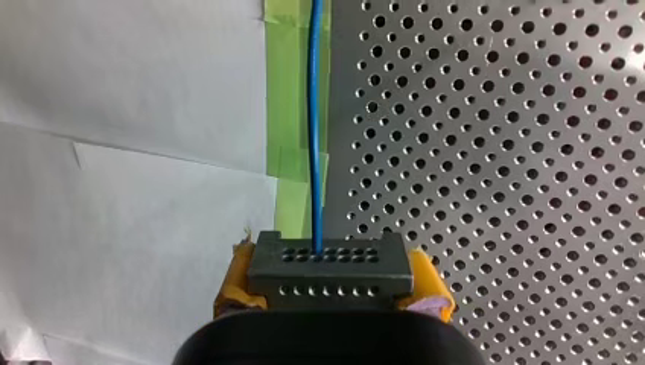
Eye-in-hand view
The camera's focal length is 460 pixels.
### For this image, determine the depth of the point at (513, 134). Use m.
0.332 meters.

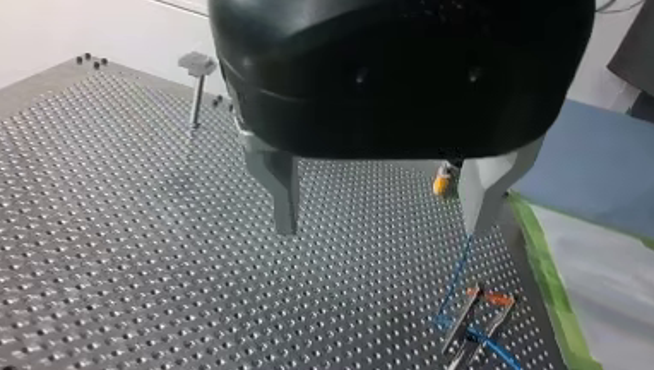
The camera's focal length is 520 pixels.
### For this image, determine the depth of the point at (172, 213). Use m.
0.610 meters.

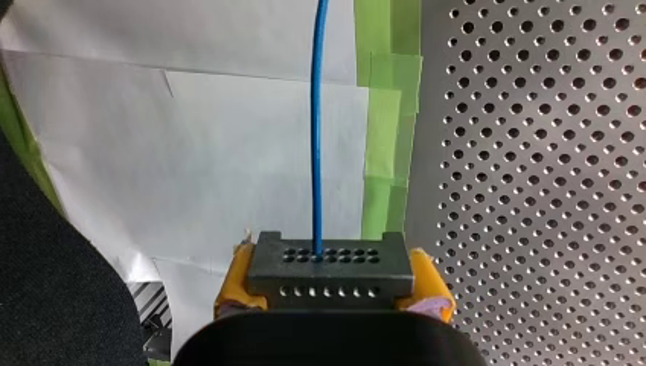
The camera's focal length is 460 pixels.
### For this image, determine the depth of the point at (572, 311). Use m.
0.429 meters.

